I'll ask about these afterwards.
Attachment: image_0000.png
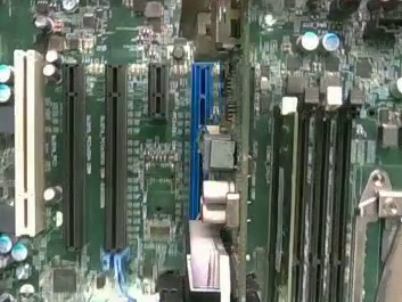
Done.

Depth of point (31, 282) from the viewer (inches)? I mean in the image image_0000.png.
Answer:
I'd say 8.6 inches.
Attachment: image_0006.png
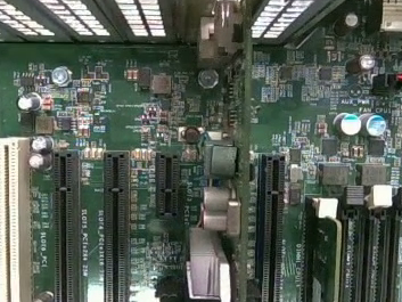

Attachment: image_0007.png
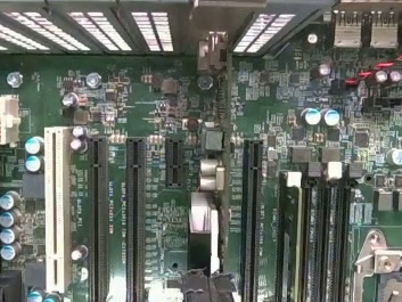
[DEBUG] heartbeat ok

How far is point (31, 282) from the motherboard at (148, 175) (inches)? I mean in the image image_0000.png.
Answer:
About 3.2 inches apart.
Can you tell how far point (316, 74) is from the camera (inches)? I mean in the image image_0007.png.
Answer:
It's 9.1 inches away.
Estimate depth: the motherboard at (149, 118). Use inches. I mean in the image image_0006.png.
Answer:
It's 7.0 inches away.
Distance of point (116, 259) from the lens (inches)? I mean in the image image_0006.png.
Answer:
7.1 inches from the camera.
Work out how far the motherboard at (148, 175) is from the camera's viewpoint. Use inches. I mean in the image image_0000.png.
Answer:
I'd say 8.6 inches.
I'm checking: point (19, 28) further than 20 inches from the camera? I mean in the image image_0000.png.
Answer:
nope
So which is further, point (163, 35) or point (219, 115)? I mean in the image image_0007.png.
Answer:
Point (219, 115), I'd say.
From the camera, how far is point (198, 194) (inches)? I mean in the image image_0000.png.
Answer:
About 8.4 inches.
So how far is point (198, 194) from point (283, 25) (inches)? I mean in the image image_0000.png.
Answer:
Looks like 3.5 inches.
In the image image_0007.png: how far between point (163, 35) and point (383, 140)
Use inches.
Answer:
Roughly 5.2 inches.
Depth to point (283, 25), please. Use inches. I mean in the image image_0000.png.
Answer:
8.5 inches or so.
